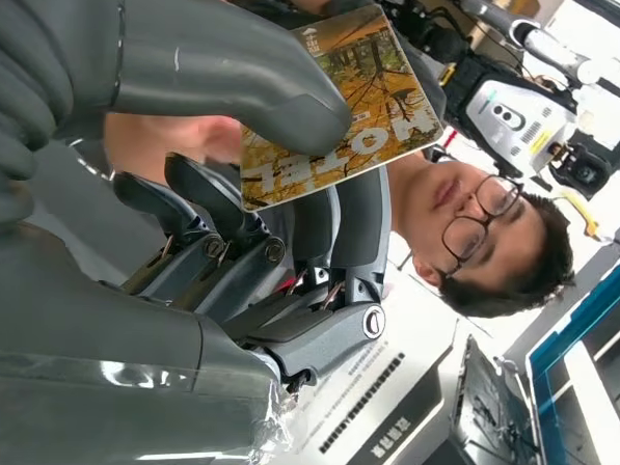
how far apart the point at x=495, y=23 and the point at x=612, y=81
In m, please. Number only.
2.12

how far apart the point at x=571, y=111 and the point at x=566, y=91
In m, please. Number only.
0.09

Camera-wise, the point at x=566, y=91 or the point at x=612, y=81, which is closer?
point at x=566, y=91

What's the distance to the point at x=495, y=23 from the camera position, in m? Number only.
1.50

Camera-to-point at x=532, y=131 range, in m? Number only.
1.44

